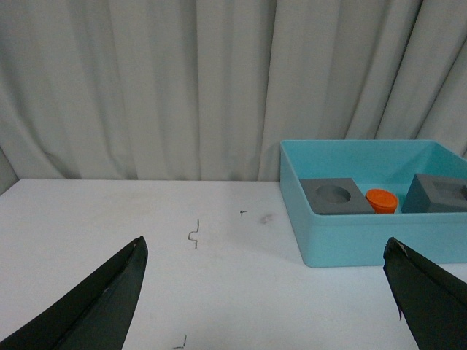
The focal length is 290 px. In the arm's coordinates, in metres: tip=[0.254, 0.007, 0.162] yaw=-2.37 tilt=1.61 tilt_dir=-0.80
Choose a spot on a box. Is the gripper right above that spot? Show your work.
Box: at (352, 240)
Where the gripper would land: below the image
Gap right in the image ≈ 0.157 m
Gap up in the image ≈ 0.221 m
Image right, in the arm's axes = (cos(yaw), sin(yaw)) = (cos(-2.37), sin(-2.37)) = (-0.717, -0.697)
Image up, in the arm's axes = (-sin(yaw), cos(yaw)) = (0.697, -0.717)
Move = gap right × image right + gap up × image up = 0.157 × (-0.717, -0.697) + 0.221 × (0.697, -0.717) = (0.041, -0.268) m
Goal = tip + move = (0.254, 0.007) + (0.041, -0.268) = (0.295, -0.261) m
Distance to move = √(0.041² + (-0.268)²) = 0.271 m
Lined up (within 0.02 m)? 0.271 ≥ 0.02, so no
